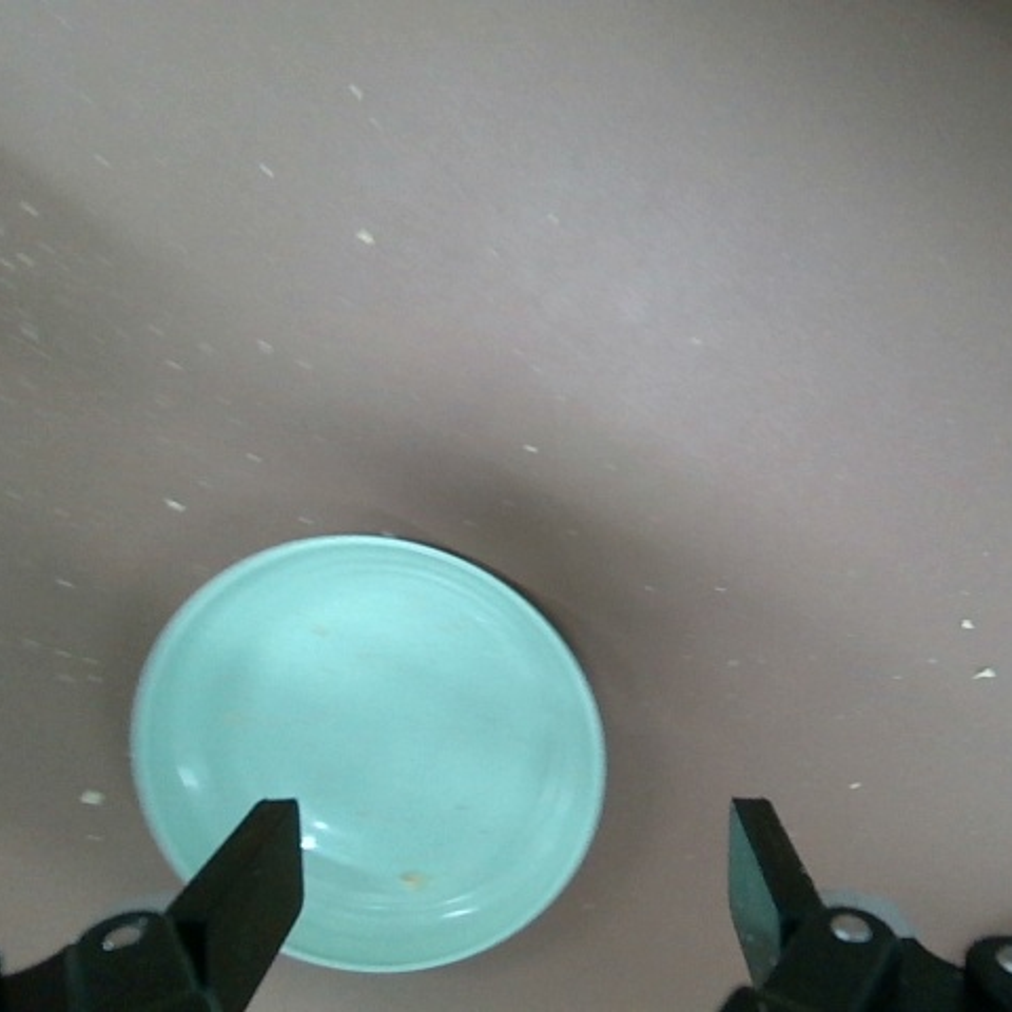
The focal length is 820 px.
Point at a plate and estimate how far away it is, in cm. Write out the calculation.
Pixel: (365, 679)
Edge pixels: (180, 611), (562, 889)
Apparent size = sqrt((562 - 180)^2 + (889 - 611)^2) = 472 px
Physical size ≈ 20.5 cm
Distance = focal length * physical size / apparent size = 820 * 20.5 / 472 = 35.6 cm
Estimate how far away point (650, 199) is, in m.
0.33
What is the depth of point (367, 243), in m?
0.33
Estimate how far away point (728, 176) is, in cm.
32.7
